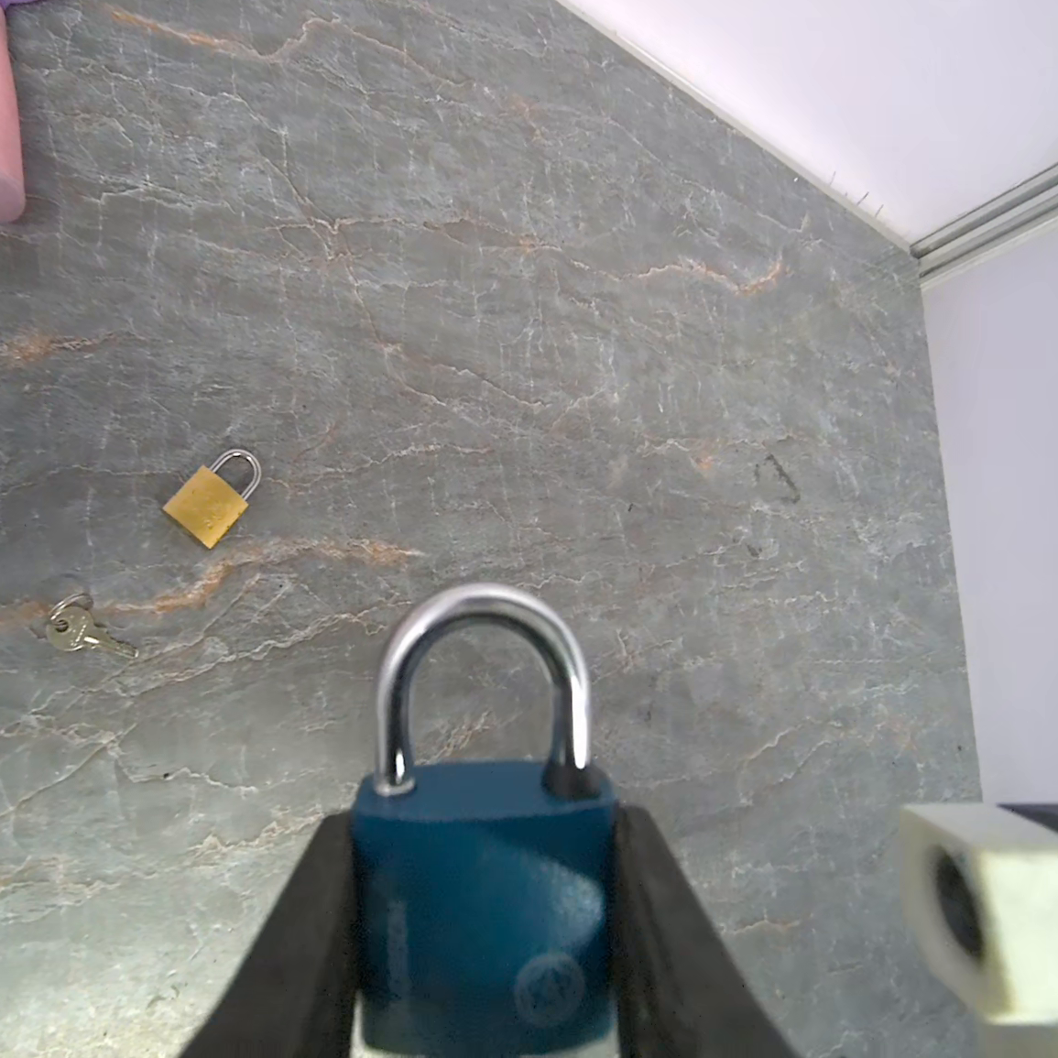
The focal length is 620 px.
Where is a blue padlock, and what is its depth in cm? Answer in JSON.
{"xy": [481, 838], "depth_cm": 8.0}
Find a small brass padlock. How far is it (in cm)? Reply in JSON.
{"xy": [206, 506], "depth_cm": 25.9}
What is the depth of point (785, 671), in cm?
41.6
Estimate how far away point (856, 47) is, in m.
0.503
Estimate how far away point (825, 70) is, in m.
0.521
